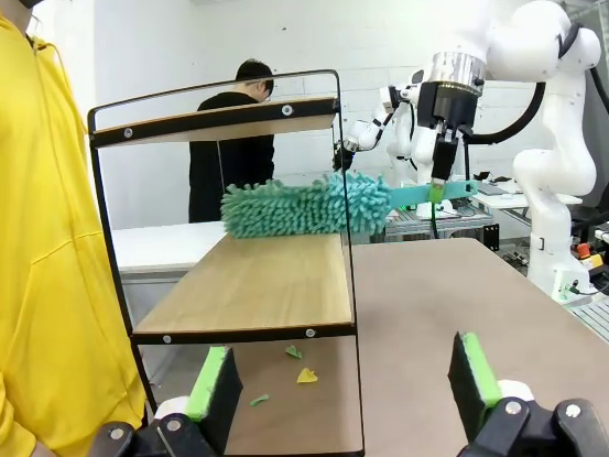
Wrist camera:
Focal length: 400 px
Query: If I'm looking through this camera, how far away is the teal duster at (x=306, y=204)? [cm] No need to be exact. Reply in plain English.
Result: The range from the camera to the teal duster at (x=306, y=204) is 60 centimetres.
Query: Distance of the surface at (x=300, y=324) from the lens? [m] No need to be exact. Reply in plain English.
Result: Seen from the camera, the surface at (x=300, y=324) lies at a depth of 0.32 metres.
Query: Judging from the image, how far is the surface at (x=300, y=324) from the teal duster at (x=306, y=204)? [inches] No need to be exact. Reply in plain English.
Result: The actual distance between the surface at (x=300, y=324) and the teal duster at (x=306, y=204) is close to 12 inches.
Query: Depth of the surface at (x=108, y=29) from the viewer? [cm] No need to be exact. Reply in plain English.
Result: The distance from the camera to the surface at (x=108, y=29) is 180 centimetres.
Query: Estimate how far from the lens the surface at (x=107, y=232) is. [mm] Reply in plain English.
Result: Seen from the camera, the surface at (x=107, y=232) lies at a depth of 313 millimetres.
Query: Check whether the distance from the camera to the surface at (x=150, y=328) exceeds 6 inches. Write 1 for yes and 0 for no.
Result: 1
